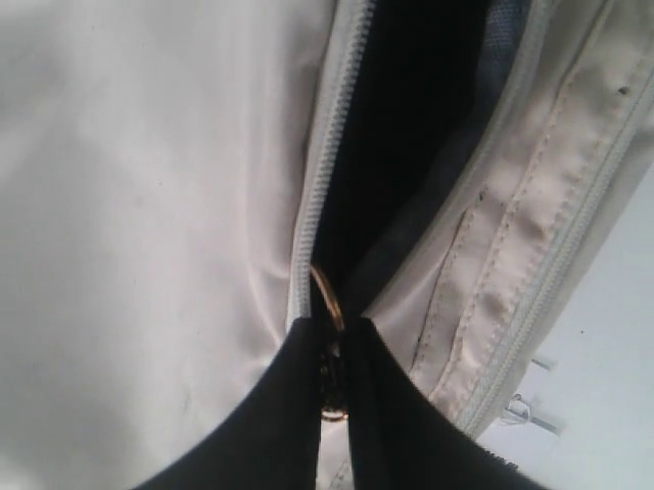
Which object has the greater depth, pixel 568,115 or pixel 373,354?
That's pixel 568,115.
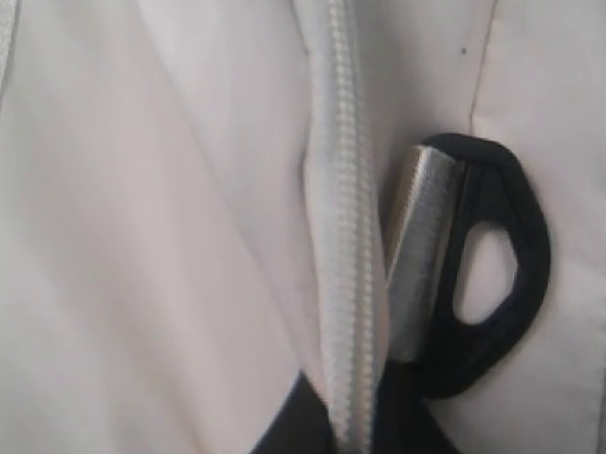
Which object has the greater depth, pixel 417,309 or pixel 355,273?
That's pixel 417,309.
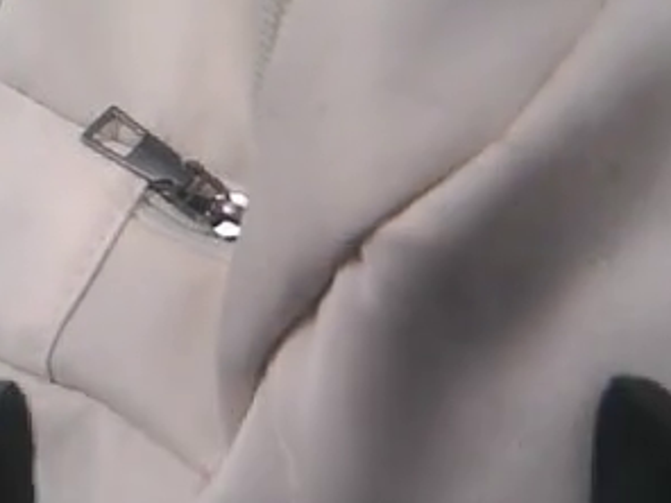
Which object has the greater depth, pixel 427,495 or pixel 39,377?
That's pixel 39,377.
